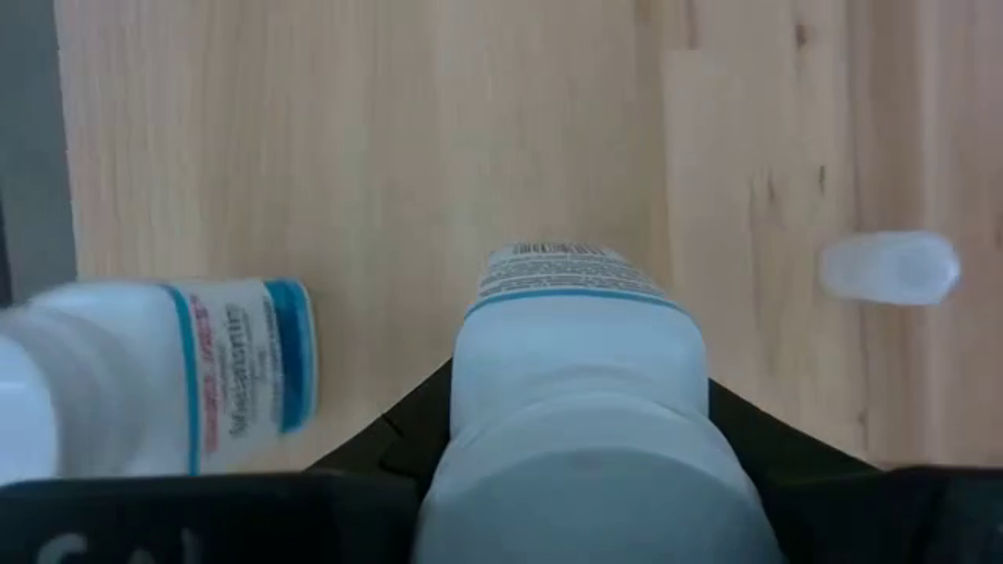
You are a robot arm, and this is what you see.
Input: Looking at the picture, what's the actual width of the small pale translucent bottle seen at (889, 267)? Use a full sentence.
Output: The span of the small pale translucent bottle seen at (889, 267) from edge to edge is 3.1 cm.
Input: Report the depth value at the small pale translucent bottle seen at (889, 267). Use a full sentence.
Output: The estimated depth of the small pale translucent bottle seen at (889, 267) from the camera is 21.6 cm.
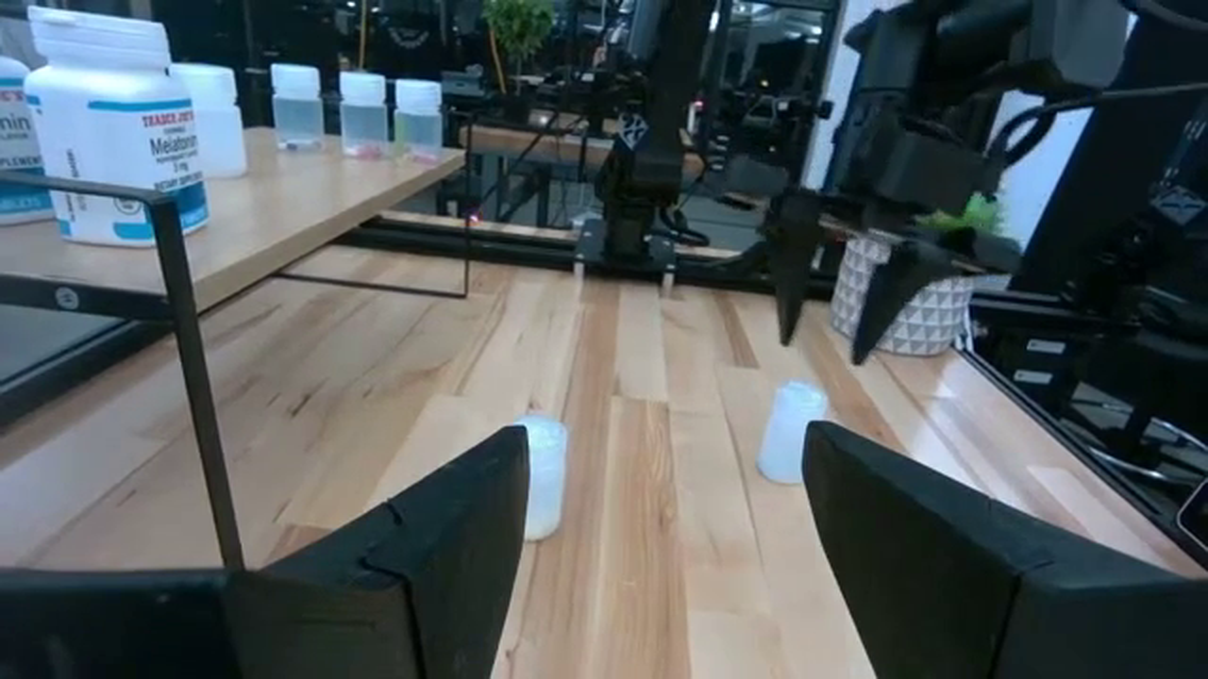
Input: Looking at the picture, what's the actual width of the translucent bottle seen at (363, 85)? Use a full sentence.
Output: The span of the translucent bottle seen at (363, 85) from edge to edge is 3.2 cm.
Input: Report the depth value at the white bottle seen at (110, 106). Use a full sentence.
Output: The estimated depth of the white bottle seen at (110, 106) from the camera is 22.4 cm.
